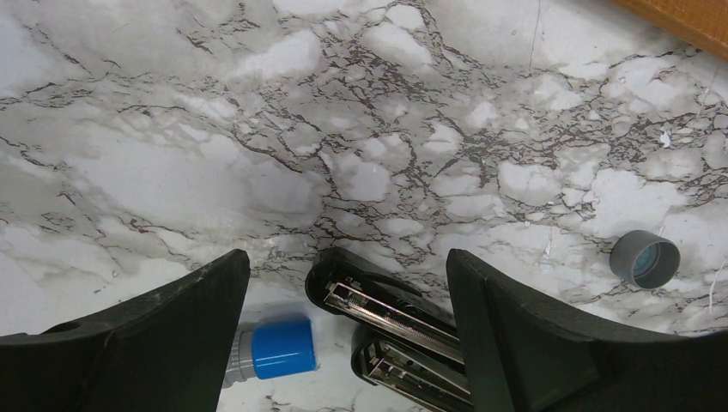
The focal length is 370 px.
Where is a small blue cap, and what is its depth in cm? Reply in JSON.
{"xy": [282, 343], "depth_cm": 19.3}
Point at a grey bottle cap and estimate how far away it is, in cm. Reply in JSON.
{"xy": [646, 255], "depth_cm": 22.8}
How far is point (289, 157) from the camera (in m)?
0.19
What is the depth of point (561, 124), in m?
0.20
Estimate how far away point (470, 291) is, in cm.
12.0
